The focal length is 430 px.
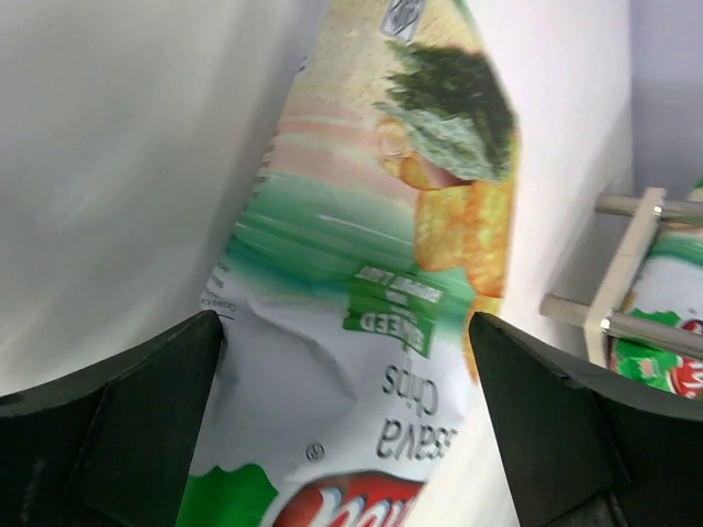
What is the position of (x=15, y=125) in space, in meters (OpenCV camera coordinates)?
(-0.101, -0.042, 0.126)

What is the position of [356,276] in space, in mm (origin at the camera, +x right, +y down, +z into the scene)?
(1, 3, 140)

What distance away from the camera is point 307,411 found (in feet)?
0.426

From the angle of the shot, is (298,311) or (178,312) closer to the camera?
(298,311)

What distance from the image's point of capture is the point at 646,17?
458 mm

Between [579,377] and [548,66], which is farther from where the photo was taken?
[548,66]

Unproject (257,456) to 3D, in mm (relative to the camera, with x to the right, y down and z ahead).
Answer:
(-28, 56, 126)

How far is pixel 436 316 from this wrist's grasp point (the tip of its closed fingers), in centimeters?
3.3

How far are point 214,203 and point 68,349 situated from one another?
0.075 meters

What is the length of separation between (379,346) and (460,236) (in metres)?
0.052

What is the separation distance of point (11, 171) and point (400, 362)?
0.135 meters

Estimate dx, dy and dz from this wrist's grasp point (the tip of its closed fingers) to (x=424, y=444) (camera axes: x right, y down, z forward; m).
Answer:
(0.027, 0.044, 0.003)

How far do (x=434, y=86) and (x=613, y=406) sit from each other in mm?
106

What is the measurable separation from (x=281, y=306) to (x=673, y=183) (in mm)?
672

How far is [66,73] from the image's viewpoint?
13.2 centimetres

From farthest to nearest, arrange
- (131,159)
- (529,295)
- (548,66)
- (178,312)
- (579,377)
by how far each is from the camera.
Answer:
(529,295), (548,66), (178,312), (131,159), (579,377)

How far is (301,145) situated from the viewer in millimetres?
138

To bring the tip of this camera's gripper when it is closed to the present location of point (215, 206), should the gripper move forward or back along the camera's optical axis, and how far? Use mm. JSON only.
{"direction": "forward", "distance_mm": 27}

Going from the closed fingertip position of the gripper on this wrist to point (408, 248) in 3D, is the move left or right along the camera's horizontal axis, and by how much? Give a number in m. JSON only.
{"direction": "right", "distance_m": 0.021}

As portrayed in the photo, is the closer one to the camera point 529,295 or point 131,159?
point 131,159

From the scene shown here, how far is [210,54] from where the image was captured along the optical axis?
161 mm

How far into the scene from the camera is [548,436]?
0.305ft

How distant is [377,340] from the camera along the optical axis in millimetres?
139

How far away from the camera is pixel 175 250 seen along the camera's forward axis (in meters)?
0.168

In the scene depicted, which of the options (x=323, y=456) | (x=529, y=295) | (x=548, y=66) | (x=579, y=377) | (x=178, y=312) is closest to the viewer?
(x=579, y=377)

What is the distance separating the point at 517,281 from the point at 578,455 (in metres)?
0.344

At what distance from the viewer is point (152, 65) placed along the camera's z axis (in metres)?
0.148
